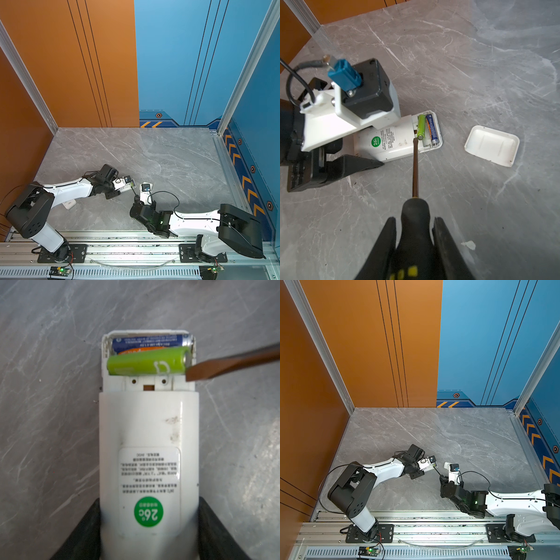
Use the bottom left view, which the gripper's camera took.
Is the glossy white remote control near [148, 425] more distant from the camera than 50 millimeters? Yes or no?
Yes

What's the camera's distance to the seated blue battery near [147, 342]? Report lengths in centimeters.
8.5 centimeters

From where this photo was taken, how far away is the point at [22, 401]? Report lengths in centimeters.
13.8 centimeters

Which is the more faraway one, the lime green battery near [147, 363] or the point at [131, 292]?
The point at [131, 292]

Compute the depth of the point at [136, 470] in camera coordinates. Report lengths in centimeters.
8.1 centimeters

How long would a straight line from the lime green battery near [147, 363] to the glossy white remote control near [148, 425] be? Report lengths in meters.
0.029 meters

